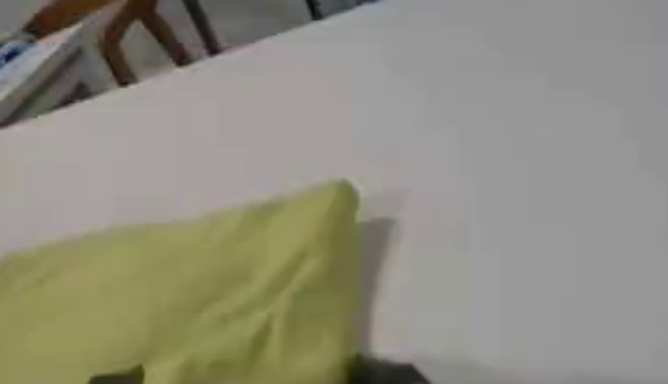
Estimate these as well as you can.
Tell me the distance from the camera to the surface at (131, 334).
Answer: about 295 millimeters
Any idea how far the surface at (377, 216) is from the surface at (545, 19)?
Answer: about 179 millimeters
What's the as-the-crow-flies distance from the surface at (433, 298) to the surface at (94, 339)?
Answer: about 174 millimeters
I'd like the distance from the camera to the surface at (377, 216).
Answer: about 305 millimeters
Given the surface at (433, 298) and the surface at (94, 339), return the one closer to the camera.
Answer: the surface at (433, 298)
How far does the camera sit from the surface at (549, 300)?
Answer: about 229 millimeters
